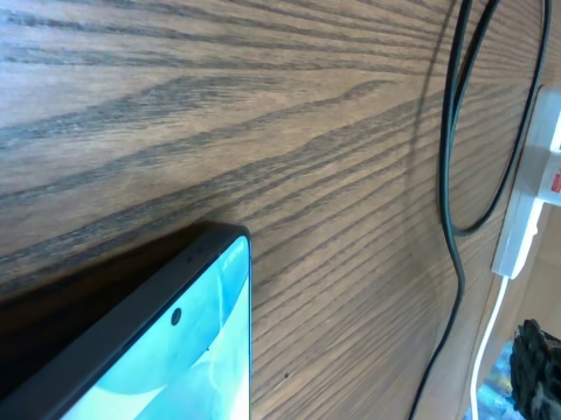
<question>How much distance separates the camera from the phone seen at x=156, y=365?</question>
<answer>The camera is separated from the phone seen at x=156, y=365 by 0.081 meters.</answer>
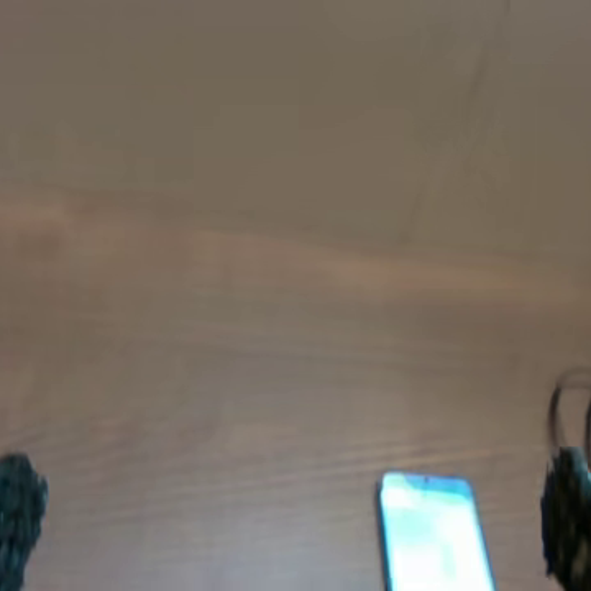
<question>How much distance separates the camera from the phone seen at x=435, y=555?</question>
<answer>The camera is separated from the phone seen at x=435, y=555 by 0.377 meters.</answer>
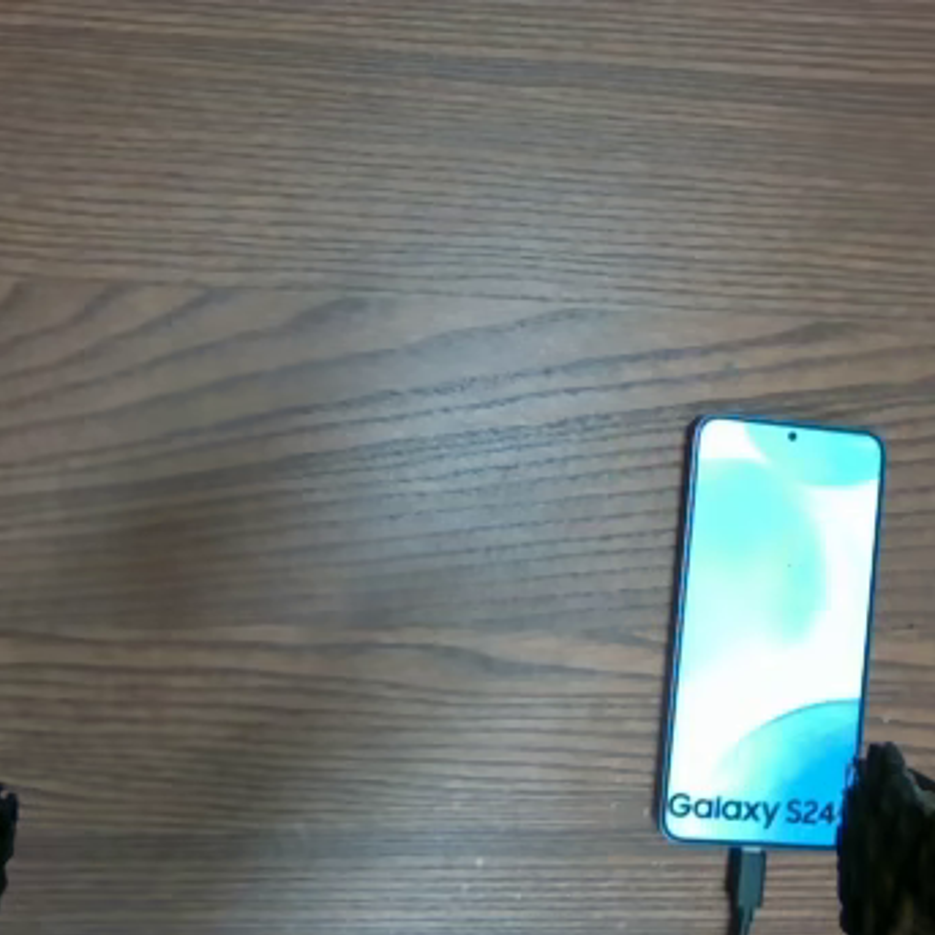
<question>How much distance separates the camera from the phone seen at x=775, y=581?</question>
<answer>The camera is separated from the phone seen at x=775, y=581 by 0.330 meters.</answer>
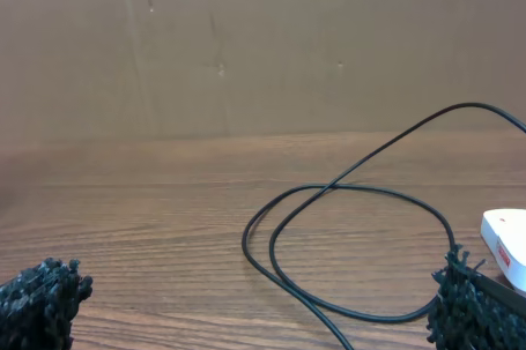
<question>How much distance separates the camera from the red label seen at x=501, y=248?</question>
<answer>The camera is separated from the red label seen at x=501, y=248 by 0.297 meters.</answer>
